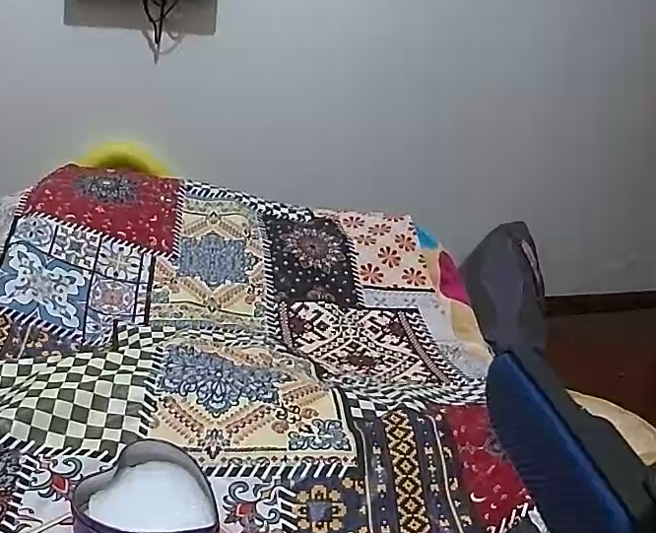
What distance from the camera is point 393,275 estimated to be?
0.991 meters

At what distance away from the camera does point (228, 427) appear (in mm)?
491

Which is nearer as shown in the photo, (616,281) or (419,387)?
(419,387)

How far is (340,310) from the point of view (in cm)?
89.5

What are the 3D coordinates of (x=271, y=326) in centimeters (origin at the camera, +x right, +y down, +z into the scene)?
(-7.7, 8.4, 83.7)

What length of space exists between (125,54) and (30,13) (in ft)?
0.978

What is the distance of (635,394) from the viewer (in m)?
1.785

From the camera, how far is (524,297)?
1.771 m

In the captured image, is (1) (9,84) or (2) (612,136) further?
(2) (612,136)

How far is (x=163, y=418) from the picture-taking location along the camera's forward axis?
1.617ft

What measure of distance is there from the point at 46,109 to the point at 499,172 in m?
1.398

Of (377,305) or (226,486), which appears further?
(377,305)

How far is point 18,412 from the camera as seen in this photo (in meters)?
0.436

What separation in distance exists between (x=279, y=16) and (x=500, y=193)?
0.910 metres

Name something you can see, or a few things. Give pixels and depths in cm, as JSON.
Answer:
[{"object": "patchwork-print bedspread", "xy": [230, 382], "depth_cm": 53.9}, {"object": "open purple heart-shaped tin", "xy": [147, 505], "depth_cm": 39.3}]

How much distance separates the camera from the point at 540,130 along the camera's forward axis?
186.5 cm

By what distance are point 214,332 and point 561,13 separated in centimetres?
158.0

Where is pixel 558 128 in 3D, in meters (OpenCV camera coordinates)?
(0.780, -0.429, 1.879)
